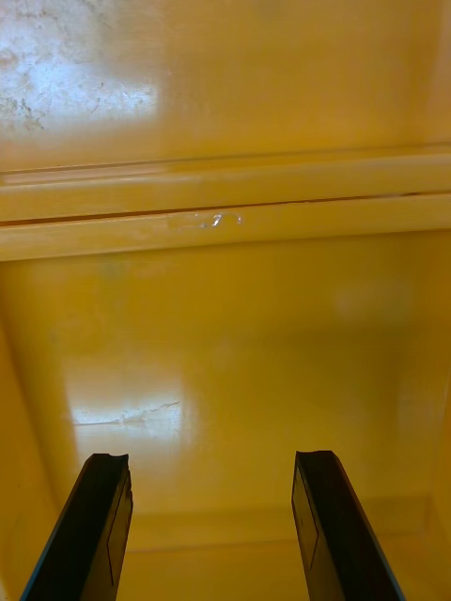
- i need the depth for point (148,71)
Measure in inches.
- 7.6 inches
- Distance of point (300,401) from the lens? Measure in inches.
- 10.3 inches
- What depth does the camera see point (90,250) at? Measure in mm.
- 160 millimeters
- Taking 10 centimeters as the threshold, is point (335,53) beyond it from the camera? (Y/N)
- Y
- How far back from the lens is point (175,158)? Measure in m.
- 0.207 meters
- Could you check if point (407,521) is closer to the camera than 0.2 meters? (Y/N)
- N
